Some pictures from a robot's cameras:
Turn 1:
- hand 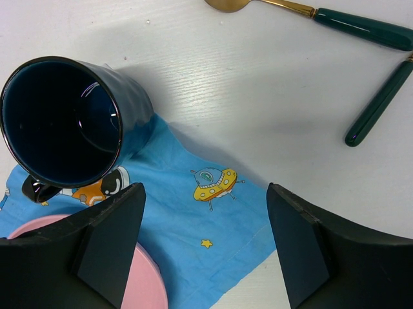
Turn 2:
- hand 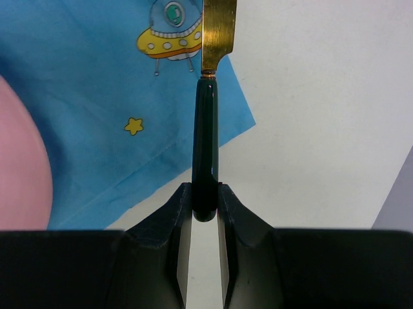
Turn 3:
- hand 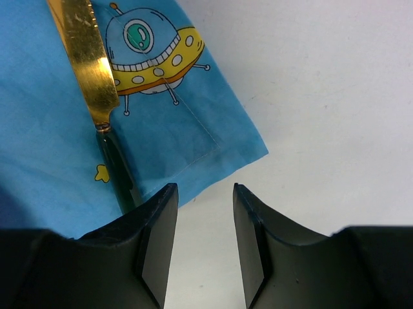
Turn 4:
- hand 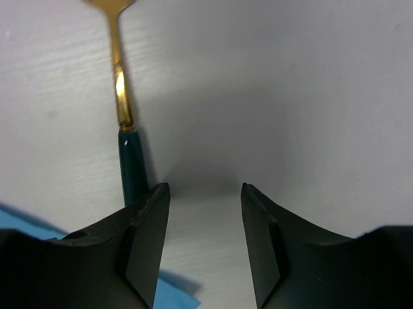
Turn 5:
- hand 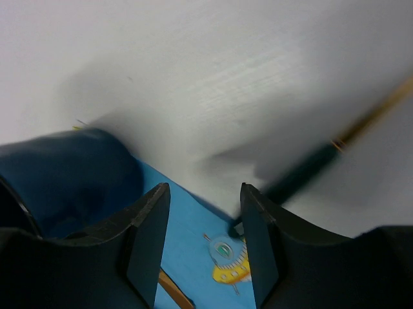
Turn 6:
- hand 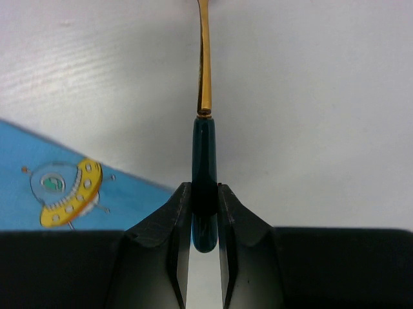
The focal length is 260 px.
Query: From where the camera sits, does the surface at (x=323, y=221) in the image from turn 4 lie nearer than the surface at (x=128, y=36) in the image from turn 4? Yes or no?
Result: no
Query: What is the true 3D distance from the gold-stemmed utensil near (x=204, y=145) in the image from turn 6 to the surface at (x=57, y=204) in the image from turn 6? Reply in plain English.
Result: I get 107 mm.
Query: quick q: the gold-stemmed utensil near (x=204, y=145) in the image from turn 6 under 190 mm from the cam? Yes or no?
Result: yes
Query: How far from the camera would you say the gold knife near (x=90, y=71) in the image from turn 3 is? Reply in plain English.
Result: Its depth is about 112 mm.
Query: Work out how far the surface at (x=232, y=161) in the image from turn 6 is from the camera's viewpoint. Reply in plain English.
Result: Its depth is about 189 mm.
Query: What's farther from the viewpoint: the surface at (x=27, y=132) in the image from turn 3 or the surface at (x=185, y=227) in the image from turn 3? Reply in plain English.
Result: The more distant is the surface at (x=185, y=227) in the image from turn 3.
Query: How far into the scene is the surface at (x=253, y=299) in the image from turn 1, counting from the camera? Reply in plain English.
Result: The camera is 283 mm from the surface at (x=253, y=299) in the image from turn 1.
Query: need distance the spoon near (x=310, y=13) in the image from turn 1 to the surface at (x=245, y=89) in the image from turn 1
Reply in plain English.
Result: Roughly 81 mm.
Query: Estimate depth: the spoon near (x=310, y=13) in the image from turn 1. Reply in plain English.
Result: It's about 210 mm away.
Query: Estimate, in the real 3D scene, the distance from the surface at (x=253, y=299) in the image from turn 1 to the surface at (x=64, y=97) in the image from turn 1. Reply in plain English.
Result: Somewhere around 284 mm.
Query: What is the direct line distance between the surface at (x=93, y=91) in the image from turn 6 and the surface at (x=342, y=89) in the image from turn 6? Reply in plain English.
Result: 178 mm or so.
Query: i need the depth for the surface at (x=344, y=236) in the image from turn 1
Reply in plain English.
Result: 70 mm.
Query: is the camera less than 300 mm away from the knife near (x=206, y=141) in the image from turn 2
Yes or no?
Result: yes
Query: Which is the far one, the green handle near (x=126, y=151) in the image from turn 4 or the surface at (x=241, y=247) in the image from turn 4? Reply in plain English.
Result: The more distant is the surface at (x=241, y=247) in the image from turn 4.
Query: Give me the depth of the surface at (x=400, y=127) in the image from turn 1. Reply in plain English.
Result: The camera is 226 mm from the surface at (x=400, y=127) in the image from turn 1.
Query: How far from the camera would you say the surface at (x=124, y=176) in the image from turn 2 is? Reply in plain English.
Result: The depth is 187 mm.
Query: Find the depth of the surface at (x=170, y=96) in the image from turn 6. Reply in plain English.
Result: Maybe 163 mm.
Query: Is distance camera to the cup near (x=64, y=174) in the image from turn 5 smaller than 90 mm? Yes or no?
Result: no
